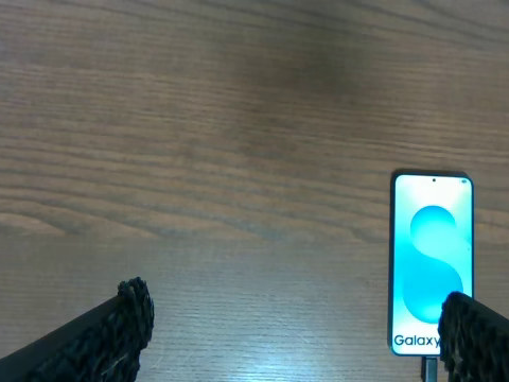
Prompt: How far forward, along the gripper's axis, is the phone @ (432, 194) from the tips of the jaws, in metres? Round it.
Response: 0.20m

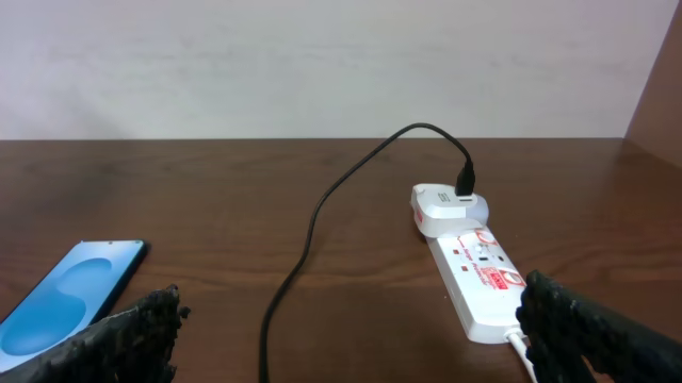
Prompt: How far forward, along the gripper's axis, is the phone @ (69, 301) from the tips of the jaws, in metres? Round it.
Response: 0.15m

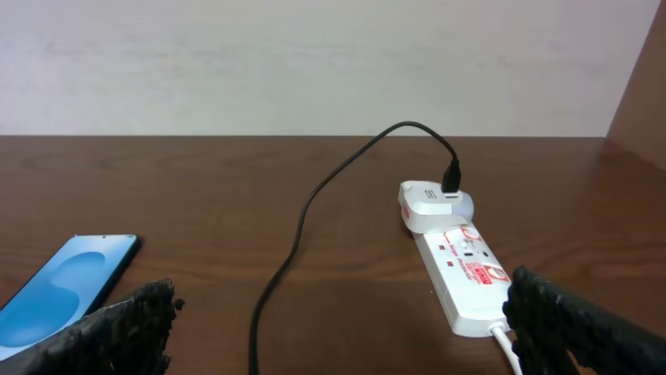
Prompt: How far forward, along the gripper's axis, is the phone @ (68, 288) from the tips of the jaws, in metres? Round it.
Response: 0.16m

